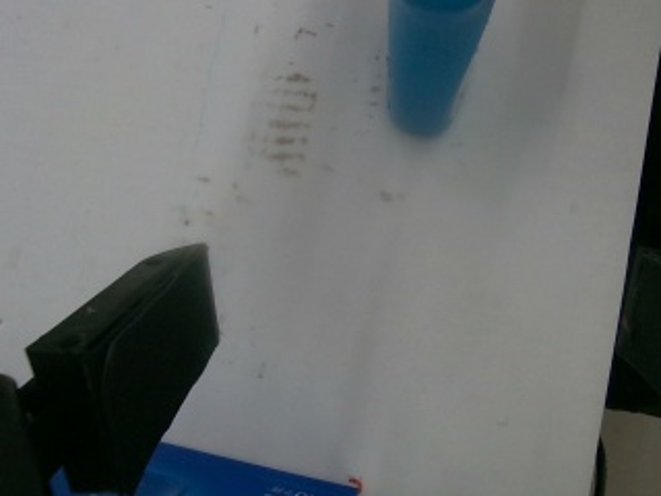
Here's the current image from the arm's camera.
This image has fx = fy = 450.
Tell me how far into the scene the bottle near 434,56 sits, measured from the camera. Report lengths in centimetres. Its depth is about 19.3 cm.
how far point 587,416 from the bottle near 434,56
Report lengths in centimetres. That's roughly 23.6 cm.
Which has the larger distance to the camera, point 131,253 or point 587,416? Point 131,253, by depth.
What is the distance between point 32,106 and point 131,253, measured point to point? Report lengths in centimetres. Estimated: 13.2 cm.
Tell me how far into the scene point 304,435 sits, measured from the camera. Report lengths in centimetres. Looks like 29.3 cm.
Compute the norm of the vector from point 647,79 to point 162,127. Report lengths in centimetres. Estimated: 33.3 cm.
